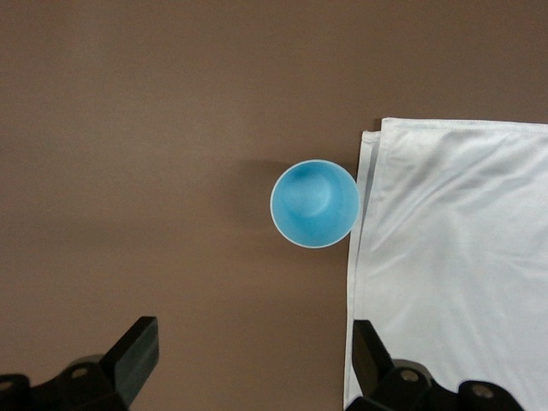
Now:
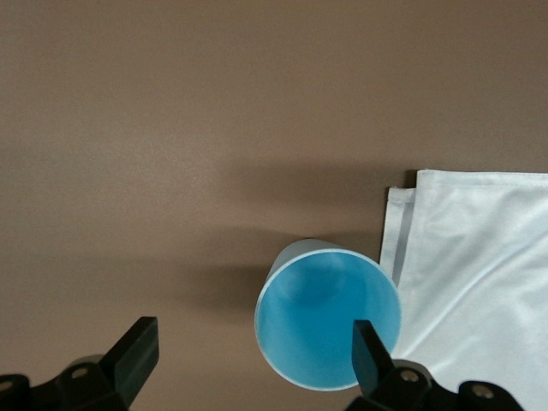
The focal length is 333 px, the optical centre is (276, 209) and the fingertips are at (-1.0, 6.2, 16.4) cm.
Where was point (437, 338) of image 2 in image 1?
[395, 238]
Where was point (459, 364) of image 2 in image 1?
[411, 256]
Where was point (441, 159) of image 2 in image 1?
[399, 110]
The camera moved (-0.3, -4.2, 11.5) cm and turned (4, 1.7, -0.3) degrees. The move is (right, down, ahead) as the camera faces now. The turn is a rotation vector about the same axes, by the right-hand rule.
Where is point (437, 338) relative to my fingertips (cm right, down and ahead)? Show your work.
Same point in image 1: (395, 238)
Lens distortion: small
With the camera's turn undone = (395, 238) rotated by (-4, -1.7, 0.3) degrees = (385, 262)
Disparity in y = 262 - 338 = -76 px
Pixels from centre = 262 - 209 = 53 px
Depth = (focal length * move down - pixels from centre * move ahead) / disparity = (333 * (-4.2) - 53 * 11.5) / (-76) = (-1398.6 - 609.5) / (-76) = -2008.1 / (-76) = 26.4 cm
Right of the camera: about 12.9 cm
Down from the camera: about 10.4 cm
From the fingertips = (right, down, depth) - fingertips = (12.9, 10.4, 26.4) - (-1.0, 6.2, 16.4) = (13.9, 4.2, 10.0) cm
Between the fingers? no
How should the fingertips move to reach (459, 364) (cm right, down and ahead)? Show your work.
Same point in image 1: (411, 256)
Lens distortion: small
With the camera's turn undone = (411, 256) rotated by (-4, -1.7, 0.3) degrees = (401, 280)
Disparity in y = 280 - 364 = -84 px
Pixels from centre = 280 - 209 = 71 px
Depth = (focal length * move down - pixels from centre * move ahead) / disparity = (333 * (-4.2) - 71 * 11.5) / (-84) = (-1398.6 - 816.5) / (-84) = -2215.1 / (-84) = 26.4 cm
Right of the camera: about 14.7 cm
Down from the camera: about 12.5 cm
From the fingertips = (right, down, depth) - fingertips = (14.7, 12.5, 26.4) - (-1.0, 6.2, 16.4) = (15.7, 6.3, 10.0) cm
Between the fingers? no
